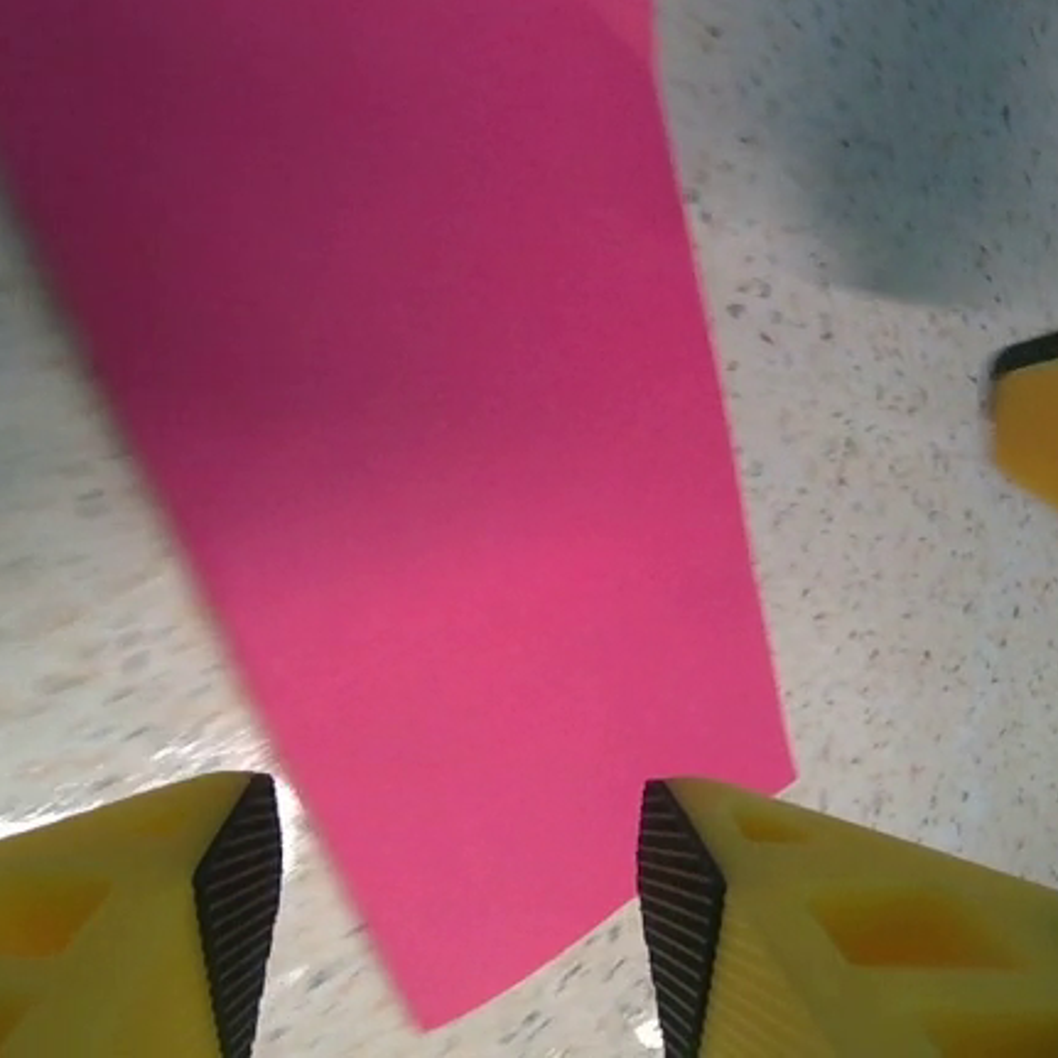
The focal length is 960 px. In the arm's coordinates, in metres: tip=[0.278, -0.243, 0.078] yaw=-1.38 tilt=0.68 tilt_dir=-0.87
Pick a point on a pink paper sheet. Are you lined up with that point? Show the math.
Pink paper sheet: at (325, 136)
Going straight down, the gripper lands at: (212, 632)
Offset right in the image ≈ 0.020 m
Offset up in the image ≈ 0.076 m
Image right, in the arm's axes = (cos(yaw), sin(yaw)) = (cos(-1.38), sin(-1.38)) = (0.190, -0.982)
Image up, in the arm's axes = (-sin(yaw), cos(yaw)) = (0.982, 0.190)
Move = offset right × image right + offset up × image up = 0.020 × (0.190, -0.982) + 0.076 × (0.982, 0.190) = (0.078, -0.005) m
Goal = tip + move = (0.278, -0.243) + (0.078, -0.005) = (0.356, -0.248) m
Distance to move = √(0.078² + (-0.005)²) = 0.078 m
Lined up (within 0.02 m)? 0.078 ≥ 0.02, so no
